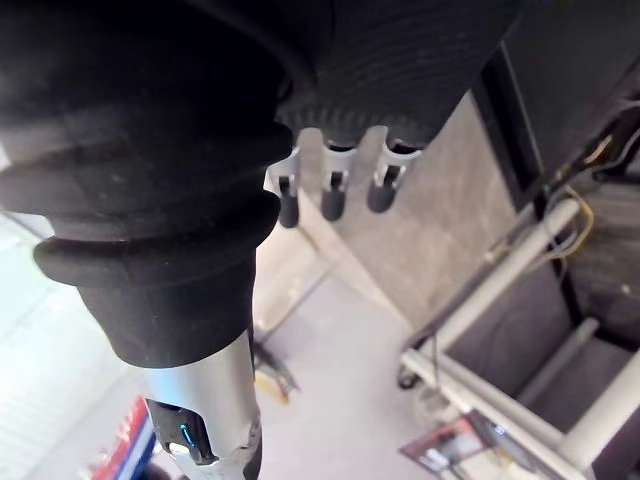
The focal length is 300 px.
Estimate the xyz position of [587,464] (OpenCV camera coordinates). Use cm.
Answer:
(55.8, 42.7, 58.5)

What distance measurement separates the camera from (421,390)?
91.6 cm

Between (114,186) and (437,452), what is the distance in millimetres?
1102

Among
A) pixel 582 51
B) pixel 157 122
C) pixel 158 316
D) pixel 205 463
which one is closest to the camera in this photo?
pixel 157 122

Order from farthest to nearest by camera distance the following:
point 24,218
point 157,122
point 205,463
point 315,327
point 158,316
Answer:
point 315,327, point 24,218, point 205,463, point 158,316, point 157,122

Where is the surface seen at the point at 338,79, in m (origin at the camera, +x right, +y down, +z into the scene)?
(0.007, -0.042, 0.074)

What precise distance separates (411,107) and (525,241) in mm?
1031

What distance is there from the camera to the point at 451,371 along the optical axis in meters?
0.839

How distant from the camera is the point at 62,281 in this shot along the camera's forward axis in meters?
0.066

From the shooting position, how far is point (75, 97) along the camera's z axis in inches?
1.71

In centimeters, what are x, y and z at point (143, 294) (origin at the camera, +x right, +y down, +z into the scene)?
(-3.6, 0.9, 6.7)

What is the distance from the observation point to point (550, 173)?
26.8cm

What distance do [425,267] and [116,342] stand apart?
218mm

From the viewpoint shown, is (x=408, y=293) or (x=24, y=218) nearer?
(x=408, y=293)

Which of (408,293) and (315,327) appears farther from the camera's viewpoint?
(315,327)

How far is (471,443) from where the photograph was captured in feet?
2.977

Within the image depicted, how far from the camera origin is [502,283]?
0.902 meters

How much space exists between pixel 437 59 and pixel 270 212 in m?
0.053

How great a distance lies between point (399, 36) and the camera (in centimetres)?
6.5

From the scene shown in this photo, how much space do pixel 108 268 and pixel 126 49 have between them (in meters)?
0.039

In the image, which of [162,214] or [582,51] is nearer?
[162,214]

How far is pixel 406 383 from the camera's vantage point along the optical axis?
914 mm

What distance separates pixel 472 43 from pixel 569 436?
0.885 metres
